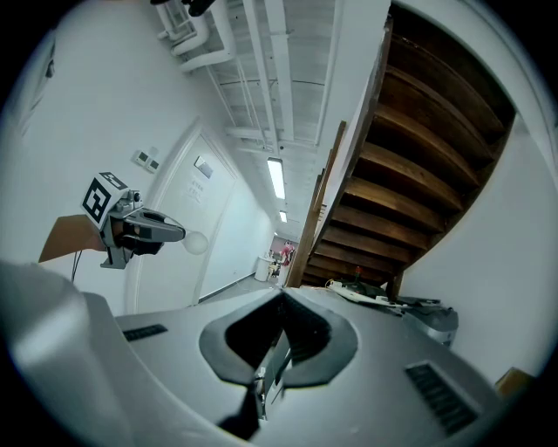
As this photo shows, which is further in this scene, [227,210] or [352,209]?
[227,210]

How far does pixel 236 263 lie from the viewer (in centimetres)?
282.4

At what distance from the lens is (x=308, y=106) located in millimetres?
1035

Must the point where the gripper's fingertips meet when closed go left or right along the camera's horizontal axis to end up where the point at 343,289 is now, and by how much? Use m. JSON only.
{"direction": "right", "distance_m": 0.405}

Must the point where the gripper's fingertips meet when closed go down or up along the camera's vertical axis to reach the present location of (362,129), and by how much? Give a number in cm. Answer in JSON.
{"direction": "up", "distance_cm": 61.1}

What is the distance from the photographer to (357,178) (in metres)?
0.907

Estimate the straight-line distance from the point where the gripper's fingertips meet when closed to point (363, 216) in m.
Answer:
1.218

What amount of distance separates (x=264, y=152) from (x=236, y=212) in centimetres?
118.4

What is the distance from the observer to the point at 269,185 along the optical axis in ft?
10.026

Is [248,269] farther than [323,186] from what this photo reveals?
Yes

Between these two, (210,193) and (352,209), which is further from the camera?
(210,193)

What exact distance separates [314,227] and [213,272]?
1772 mm

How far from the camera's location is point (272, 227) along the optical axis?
446.5 centimetres

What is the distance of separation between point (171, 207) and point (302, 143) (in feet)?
4.831

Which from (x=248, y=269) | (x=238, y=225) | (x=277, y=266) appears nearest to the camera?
(x=238, y=225)

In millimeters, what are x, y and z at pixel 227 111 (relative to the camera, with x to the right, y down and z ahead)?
(-581, -1198, 1077)

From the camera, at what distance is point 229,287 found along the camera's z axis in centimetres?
272.5

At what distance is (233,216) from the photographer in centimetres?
219.1

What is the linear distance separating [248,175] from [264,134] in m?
1.116

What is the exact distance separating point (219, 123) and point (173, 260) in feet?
5.281

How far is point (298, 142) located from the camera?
129.1 centimetres

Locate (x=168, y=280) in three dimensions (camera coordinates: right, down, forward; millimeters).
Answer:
(-1254, 614, 1112)

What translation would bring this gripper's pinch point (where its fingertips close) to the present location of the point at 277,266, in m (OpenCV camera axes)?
(-0.170, 1.341, 4.148)

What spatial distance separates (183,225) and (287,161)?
5.666 ft

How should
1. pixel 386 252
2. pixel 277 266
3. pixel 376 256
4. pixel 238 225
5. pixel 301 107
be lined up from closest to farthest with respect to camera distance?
pixel 301 107, pixel 386 252, pixel 376 256, pixel 238 225, pixel 277 266

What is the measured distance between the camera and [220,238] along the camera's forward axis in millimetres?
1968

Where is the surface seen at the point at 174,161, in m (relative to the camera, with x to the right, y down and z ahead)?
(-0.920, -0.541, 0.869)
